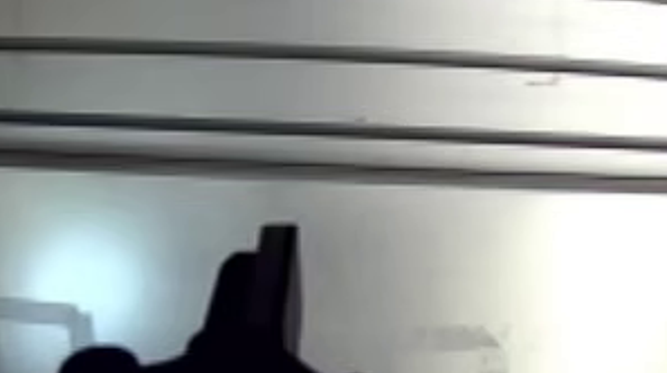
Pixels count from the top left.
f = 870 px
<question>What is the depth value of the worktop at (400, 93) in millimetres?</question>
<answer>about 532 millimeters</answer>
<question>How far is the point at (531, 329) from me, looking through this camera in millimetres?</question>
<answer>about 594 millimeters</answer>
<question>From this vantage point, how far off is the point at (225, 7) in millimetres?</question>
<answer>about 512 millimeters</answer>
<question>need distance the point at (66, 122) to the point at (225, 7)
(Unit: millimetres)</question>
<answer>about 133 millimeters</answer>
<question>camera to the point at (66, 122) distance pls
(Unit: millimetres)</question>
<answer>about 546 millimeters</answer>
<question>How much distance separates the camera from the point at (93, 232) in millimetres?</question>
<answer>about 562 millimeters</answer>
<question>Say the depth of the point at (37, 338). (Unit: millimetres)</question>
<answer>about 601 millimeters</answer>
